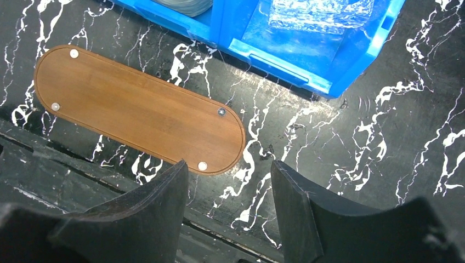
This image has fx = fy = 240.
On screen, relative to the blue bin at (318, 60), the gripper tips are lower.
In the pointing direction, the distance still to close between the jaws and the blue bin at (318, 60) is 199 mm.
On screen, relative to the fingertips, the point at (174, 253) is lower.
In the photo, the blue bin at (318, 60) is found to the right of the gripper.
